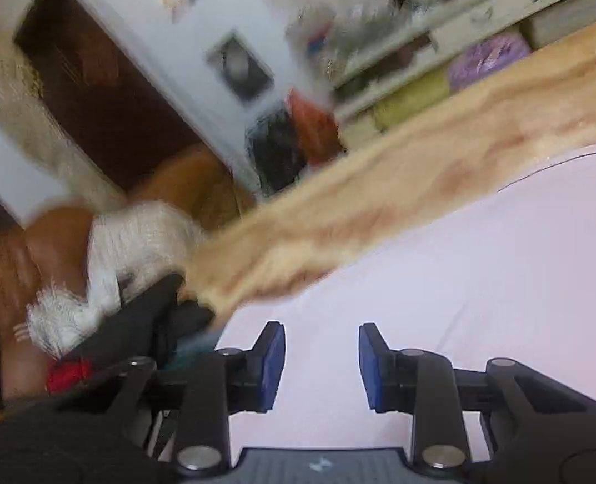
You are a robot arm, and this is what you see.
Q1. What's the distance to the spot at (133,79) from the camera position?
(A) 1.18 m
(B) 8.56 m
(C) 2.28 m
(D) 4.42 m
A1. C

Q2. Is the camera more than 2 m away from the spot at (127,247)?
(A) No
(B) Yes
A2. A

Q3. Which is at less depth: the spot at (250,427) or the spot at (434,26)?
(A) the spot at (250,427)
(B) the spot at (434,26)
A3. A

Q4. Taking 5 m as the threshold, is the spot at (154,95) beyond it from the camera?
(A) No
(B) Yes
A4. A

